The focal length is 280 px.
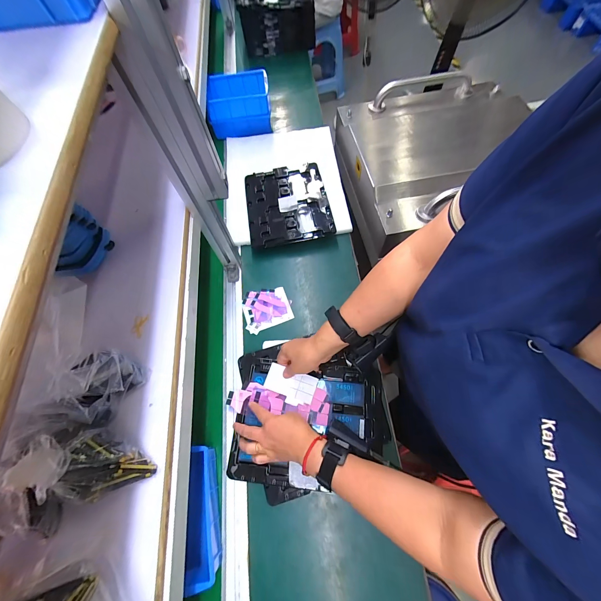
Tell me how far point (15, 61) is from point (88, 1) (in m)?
0.093

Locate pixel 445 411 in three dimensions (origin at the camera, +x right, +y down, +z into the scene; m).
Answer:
(0.152, 0.116, 0.288)

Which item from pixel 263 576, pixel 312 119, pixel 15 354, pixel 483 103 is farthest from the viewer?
pixel 312 119

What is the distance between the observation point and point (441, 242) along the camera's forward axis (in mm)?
346

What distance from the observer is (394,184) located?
68.2cm

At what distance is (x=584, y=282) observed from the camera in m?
0.179

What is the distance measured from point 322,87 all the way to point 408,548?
8.492ft

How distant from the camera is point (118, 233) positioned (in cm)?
51.4

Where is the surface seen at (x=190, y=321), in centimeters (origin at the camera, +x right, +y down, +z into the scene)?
(-19.5, 3.7, 49.0)

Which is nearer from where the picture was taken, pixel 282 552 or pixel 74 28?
pixel 74 28

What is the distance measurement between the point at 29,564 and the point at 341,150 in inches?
40.08

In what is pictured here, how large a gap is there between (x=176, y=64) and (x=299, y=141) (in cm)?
67.5

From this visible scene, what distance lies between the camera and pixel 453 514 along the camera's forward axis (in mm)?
306

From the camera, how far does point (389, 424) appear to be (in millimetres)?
532

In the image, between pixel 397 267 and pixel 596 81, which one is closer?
pixel 596 81

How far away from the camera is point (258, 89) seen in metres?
0.881

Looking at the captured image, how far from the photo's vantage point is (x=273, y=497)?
0.490m

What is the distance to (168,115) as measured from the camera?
0.358 m

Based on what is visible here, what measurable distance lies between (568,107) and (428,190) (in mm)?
531

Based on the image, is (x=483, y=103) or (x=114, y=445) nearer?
(x=114, y=445)

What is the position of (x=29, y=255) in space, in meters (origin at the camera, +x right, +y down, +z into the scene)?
(-0.152, -0.025, 0.154)

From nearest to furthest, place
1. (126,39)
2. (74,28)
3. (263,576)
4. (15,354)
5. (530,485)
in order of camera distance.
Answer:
(15,354) < (530,485) < (74,28) < (126,39) < (263,576)

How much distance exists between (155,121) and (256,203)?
417 millimetres
